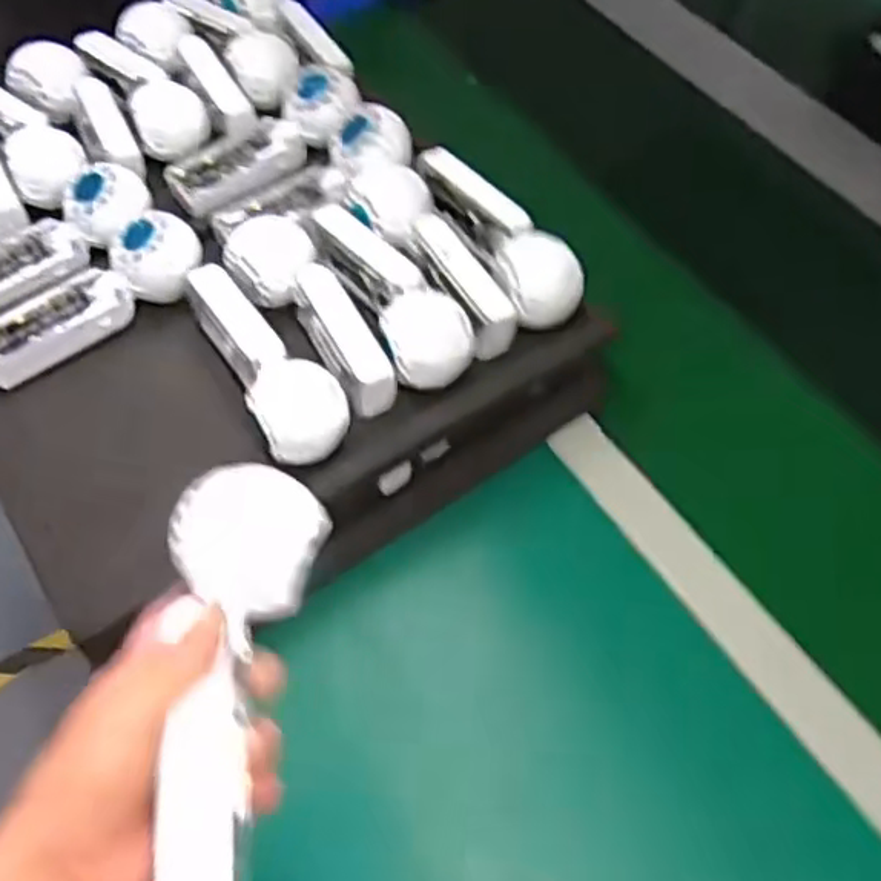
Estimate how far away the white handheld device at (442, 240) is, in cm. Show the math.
Endpoints: (358, 165), (498, 356)
Actual span ≈ 17.4 cm
Span in pixels = sqrt((498 - 358)^2 + (356 - 165)^2) = 237 px
Focal length ≈ 920 px
Distance from the camera = focal length * actual span / span in pixels = 920 * 17.4 / 237 = 67.5 cm
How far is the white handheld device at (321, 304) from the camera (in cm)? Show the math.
Endpoints: (239, 226), (388, 410)
Actual span ≈ 16.8 cm
Span in pixels = sqrt((388 - 239)^2 + (410 - 226)^2) = 237 px
Distance from the camera = focal length * actual span / span in pixels = 920 * 16.8 / 237 = 65.2 cm
